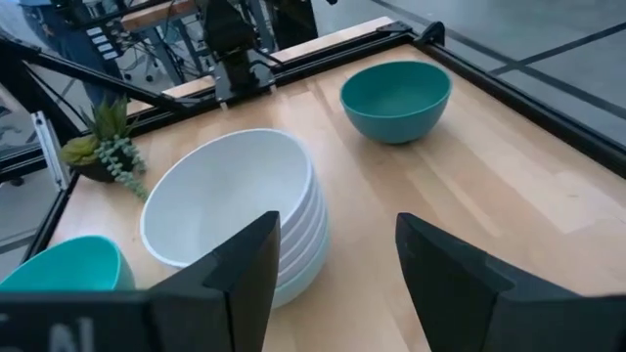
The bright turquoise smooth bowl at (x=396, y=93) measures 5.6 inches across.
Of the small spiky potted plant at (x=101, y=154) and the white round smooth bowl at (x=242, y=177), the one farther from the camera is the small spiky potted plant.
In camera coordinates, the bright turquoise smooth bowl at (x=396, y=93) has a depth of 19.8 inches.
